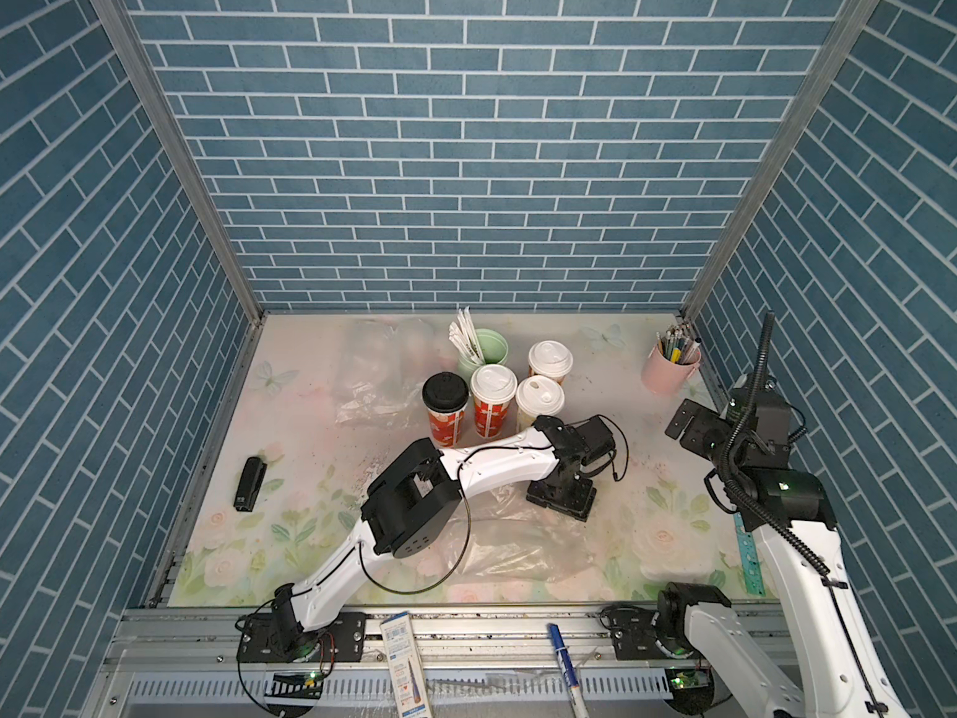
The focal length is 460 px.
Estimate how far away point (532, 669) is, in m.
0.727
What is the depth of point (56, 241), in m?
0.639
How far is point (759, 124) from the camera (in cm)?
89.4
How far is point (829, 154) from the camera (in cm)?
81.4
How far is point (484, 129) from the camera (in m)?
0.895
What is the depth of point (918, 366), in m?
0.655
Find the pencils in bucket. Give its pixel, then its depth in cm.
(681, 344), 96.6 cm
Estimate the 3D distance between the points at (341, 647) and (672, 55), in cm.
115.3
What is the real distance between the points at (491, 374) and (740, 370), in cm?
62.2
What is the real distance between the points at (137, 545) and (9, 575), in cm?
24.1
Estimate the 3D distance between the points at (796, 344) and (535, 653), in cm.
75.2
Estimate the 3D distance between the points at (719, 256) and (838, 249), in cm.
33.0
